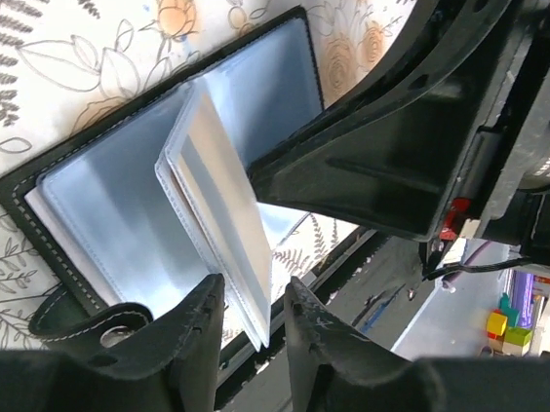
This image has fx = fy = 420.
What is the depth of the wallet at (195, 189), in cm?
16.2
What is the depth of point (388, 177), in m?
0.175
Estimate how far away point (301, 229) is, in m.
0.247
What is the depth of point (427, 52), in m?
0.178
